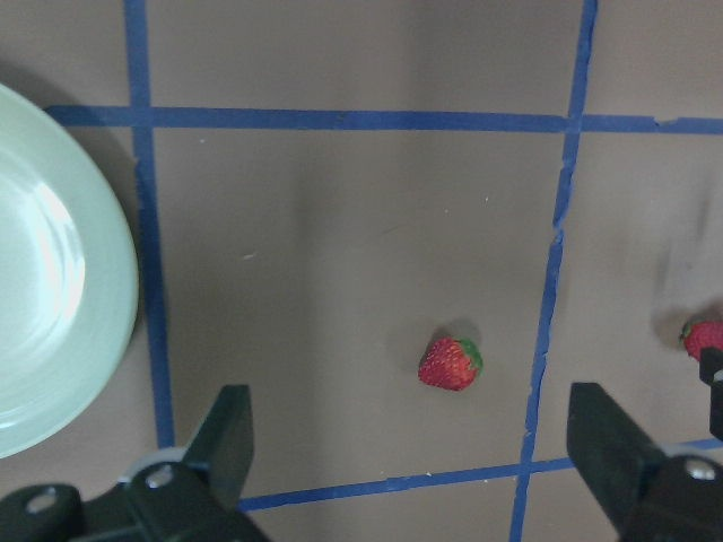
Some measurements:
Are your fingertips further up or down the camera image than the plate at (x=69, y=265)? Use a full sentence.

In the camera image, the fingertips appear further down.

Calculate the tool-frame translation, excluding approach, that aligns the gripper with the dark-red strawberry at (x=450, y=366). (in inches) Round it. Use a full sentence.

In the end effector's frame, pointing the fingers straight at the dark-red strawberry at (x=450, y=366) calls for a shift of 1 inch to the right and 2 inches down.

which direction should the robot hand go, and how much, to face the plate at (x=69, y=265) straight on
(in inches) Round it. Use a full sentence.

The horizontal and vertical correction to target the plate at (x=69, y=265) is 7 inches to the left and 1 inch up.

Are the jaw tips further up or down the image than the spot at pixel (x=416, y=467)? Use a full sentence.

The jaw tips are further up in the image.

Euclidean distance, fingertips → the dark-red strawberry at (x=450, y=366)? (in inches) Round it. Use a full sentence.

The dark-red strawberry at (x=450, y=366) sits 6 inches from the gripper's fingertips.

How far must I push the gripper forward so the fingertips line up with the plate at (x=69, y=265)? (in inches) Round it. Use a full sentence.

For the fingertips to be even with the plate at (x=69, y=265), the arm must advance 4 inches.

